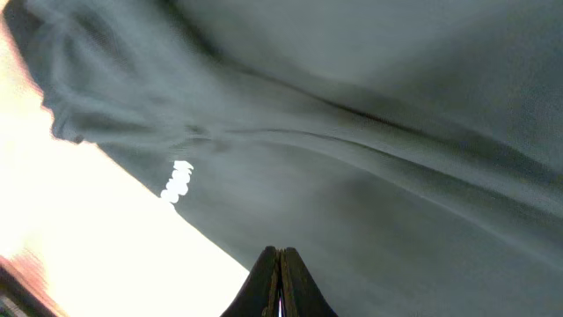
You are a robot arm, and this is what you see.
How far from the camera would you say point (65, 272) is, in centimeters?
32.5cm

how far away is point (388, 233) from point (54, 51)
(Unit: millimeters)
309mm

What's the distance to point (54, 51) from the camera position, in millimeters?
250mm

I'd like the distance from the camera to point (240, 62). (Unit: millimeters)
185mm

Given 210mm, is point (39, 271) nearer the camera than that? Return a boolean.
False

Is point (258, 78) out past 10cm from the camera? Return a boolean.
True

